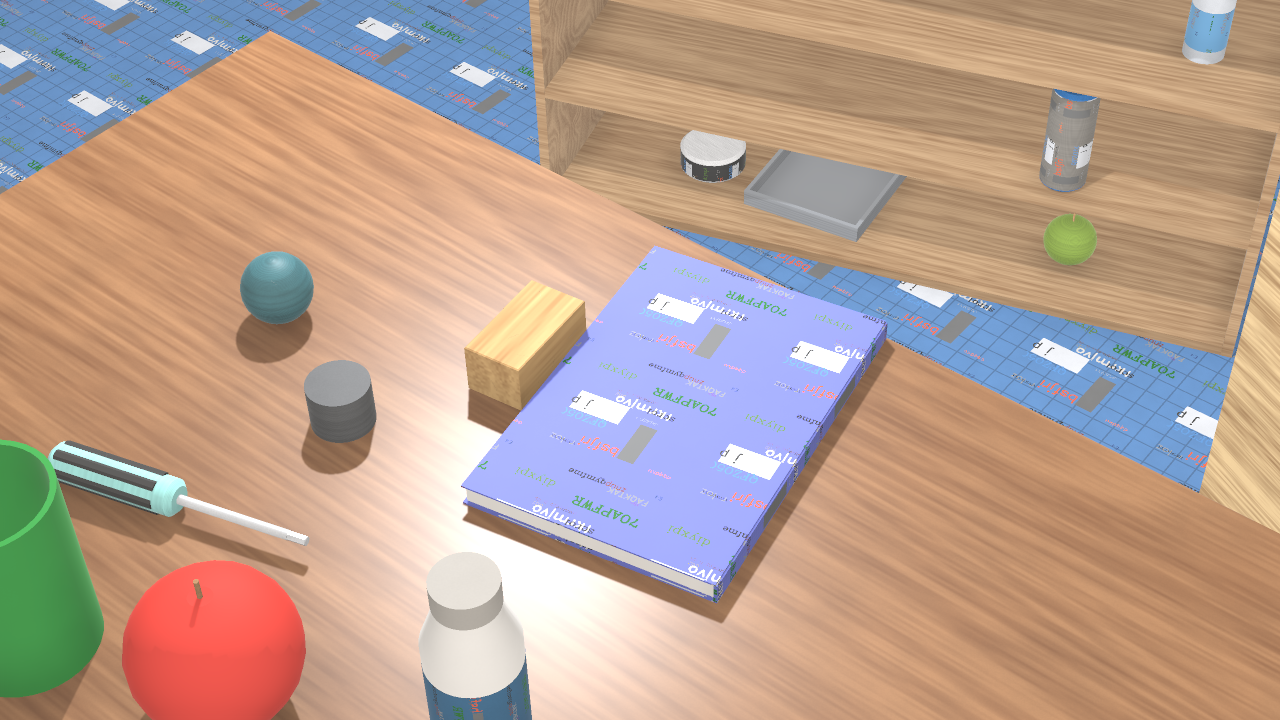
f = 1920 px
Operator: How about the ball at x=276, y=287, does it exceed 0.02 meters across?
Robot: yes
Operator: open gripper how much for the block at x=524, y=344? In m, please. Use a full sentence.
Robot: Side to side, the width of the block at x=524, y=344 is about 0.042 meters.
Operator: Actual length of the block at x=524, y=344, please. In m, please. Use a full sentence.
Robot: A ruler laid along the block at x=524, y=344 would read about 0.069 meters.
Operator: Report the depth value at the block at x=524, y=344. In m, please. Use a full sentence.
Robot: The distance from the camera to the block at x=524, y=344 is 0.999 meters.
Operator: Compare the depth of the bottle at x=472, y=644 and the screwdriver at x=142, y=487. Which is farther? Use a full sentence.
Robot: From the camera's viewpoint, the farther of the bottle at x=472, y=644 and the screwdriver at x=142, y=487 is the screwdriver.
